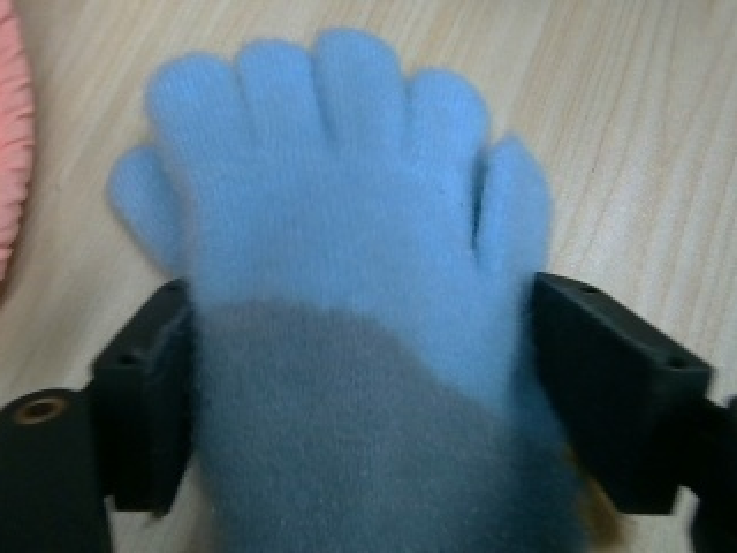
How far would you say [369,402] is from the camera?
8.0 cm

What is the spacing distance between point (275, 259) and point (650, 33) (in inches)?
4.91

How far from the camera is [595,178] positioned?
127 millimetres

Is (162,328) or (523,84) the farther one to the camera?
(523,84)

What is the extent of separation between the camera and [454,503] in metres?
0.078

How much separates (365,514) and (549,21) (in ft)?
0.438

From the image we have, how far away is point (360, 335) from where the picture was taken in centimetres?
8.4

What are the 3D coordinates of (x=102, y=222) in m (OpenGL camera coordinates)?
(-0.063, 0.013, -0.113)

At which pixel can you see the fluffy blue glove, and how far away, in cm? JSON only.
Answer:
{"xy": [337, 220], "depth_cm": 9.0}

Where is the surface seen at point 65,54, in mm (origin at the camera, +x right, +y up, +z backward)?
(-80, 59, -125)

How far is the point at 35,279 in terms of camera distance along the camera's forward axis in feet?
0.354

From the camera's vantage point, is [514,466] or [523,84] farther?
[523,84]

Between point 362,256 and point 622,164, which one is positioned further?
point 622,164

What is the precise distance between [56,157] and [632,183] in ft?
0.465

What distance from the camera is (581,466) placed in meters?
0.089

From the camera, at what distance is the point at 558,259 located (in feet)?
0.376

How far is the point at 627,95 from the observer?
0.135 metres

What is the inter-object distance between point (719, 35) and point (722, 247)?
62mm
